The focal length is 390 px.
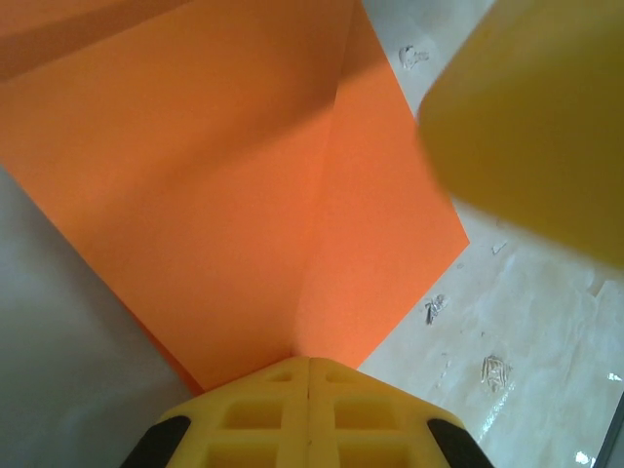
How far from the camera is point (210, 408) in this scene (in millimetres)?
67

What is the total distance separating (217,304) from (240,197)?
0.080 ft

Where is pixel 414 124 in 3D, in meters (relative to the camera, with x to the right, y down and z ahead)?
(0.034, -0.035, 0.120)

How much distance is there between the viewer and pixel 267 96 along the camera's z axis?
91mm

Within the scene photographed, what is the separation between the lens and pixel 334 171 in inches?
4.02

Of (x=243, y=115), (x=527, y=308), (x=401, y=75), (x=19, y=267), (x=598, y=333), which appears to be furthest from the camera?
(x=598, y=333)

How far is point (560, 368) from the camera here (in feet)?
0.562

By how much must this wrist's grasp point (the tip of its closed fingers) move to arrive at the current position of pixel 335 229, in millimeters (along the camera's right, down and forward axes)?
(7, -36, 8)

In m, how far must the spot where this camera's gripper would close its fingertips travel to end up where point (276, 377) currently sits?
0.016

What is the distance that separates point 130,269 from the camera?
7.4 centimetres

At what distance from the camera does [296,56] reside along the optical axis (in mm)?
95

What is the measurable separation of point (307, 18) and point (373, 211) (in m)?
0.053

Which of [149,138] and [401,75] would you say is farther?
[401,75]

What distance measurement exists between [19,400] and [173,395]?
26 mm

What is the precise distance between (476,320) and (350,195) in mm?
71

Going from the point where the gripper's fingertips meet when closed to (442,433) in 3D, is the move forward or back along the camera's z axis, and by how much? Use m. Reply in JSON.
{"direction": "back", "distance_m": 0.034}

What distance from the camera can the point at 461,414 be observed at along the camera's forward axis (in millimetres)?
131

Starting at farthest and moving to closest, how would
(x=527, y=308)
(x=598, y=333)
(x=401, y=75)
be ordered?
1. (x=598, y=333)
2. (x=527, y=308)
3. (x=401, y=75)

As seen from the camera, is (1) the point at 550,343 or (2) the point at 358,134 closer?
(2) the point at 358,134

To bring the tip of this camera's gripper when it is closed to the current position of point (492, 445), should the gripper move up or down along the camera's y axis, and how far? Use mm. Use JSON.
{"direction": "down", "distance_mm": 43}

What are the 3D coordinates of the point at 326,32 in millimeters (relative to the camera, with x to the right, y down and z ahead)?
(5, -54, 100)

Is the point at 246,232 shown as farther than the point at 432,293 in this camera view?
No

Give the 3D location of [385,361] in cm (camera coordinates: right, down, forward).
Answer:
(2.3, 3.6, 11.1)

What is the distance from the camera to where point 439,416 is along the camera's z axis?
0.211 feet

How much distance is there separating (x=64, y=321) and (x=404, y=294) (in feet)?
0.286

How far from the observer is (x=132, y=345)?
0.074 m
